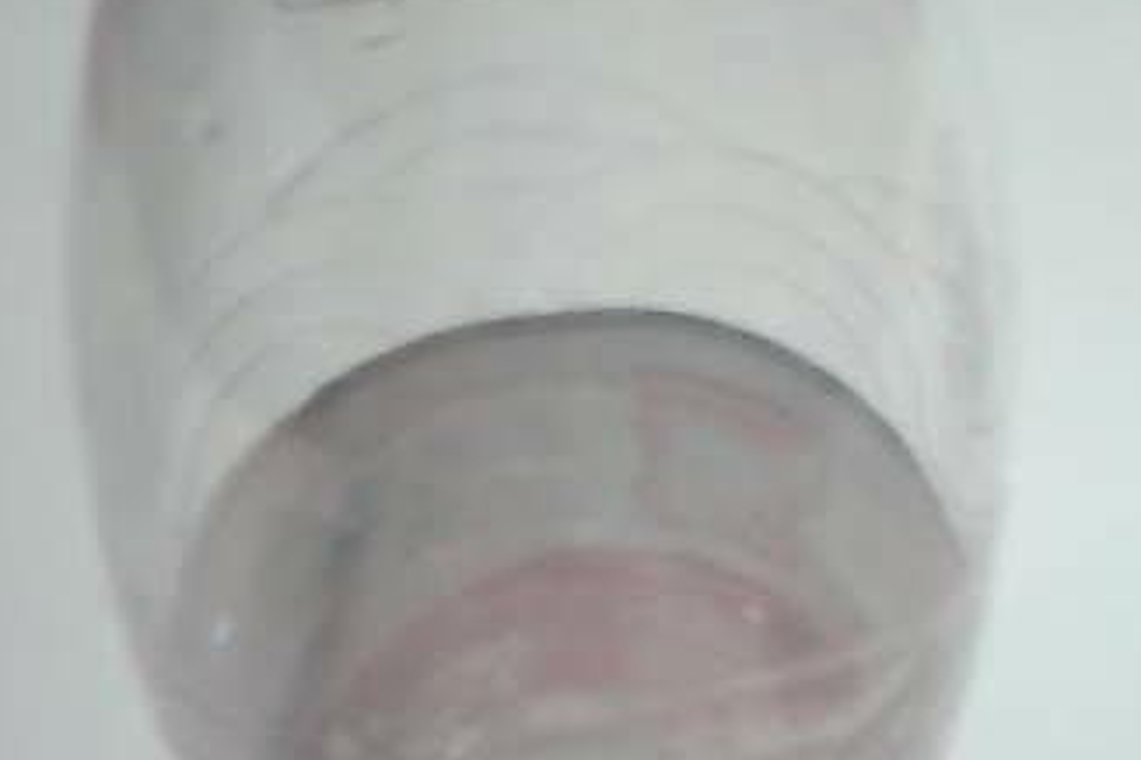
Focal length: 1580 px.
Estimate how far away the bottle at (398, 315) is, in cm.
32.8
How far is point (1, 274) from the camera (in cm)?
33.1
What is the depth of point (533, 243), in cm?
34.4
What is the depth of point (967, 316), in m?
0.343
